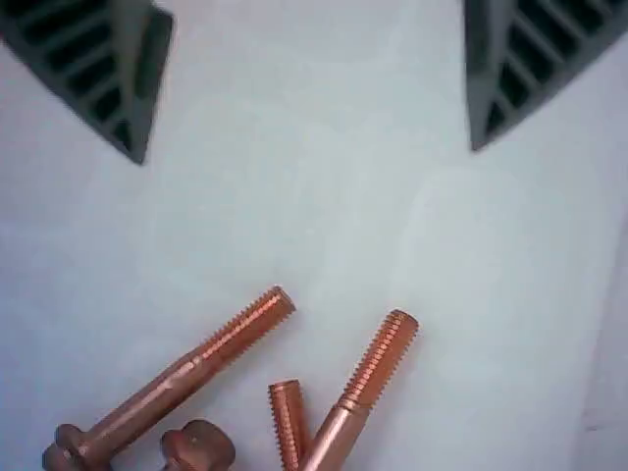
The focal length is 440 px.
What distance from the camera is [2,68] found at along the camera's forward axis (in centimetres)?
21.8

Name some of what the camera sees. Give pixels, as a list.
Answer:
- copper bolts [211,359]

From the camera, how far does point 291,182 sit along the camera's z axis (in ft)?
0.696
